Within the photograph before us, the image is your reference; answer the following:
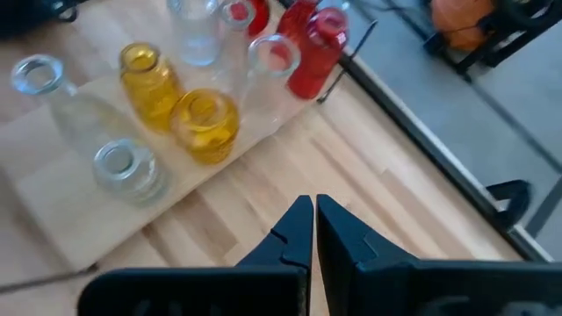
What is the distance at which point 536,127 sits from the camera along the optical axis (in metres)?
1.727

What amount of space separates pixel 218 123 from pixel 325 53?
151 mm

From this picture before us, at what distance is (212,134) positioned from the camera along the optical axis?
0.287 meters

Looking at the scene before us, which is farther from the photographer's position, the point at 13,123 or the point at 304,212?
the point at 13,123

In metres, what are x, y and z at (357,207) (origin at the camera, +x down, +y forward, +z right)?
(0.076, 0.436, 0.109)

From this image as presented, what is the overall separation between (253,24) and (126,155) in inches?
10.27

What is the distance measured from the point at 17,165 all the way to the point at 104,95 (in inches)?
4.89

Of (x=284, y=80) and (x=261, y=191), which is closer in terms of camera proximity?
(x=284, y=80)

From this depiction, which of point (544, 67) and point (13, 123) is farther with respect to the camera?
point (544, 67)

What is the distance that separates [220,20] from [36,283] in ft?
1.210

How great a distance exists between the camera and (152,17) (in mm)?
470

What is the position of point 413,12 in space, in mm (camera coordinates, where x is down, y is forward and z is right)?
(-937, 1820, 815)

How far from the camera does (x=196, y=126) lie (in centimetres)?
27.9

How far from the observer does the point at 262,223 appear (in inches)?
15.82

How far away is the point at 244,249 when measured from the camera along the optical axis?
0.387 meters

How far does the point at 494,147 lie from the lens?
162.1cm

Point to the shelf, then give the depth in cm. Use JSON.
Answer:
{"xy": [53, 190], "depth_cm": 32.3}

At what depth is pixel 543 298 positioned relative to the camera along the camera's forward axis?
3.5 centimetres
